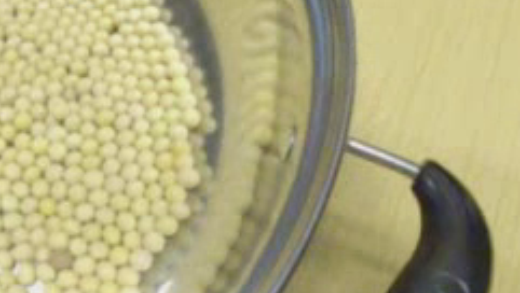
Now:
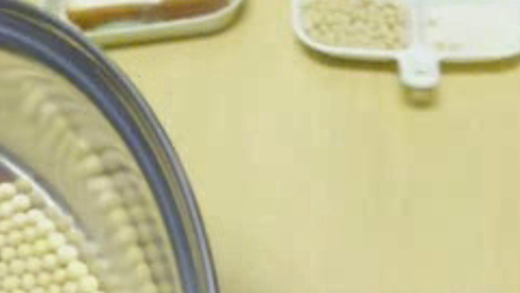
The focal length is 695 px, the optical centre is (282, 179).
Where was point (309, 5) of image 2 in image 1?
out of view
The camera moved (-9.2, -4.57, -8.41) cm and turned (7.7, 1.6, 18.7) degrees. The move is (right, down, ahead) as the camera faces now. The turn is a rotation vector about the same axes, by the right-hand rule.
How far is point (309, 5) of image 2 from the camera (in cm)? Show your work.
Match in image 1: out of view, so can't triangulate
Depth by eye ≈ 44.6 cm
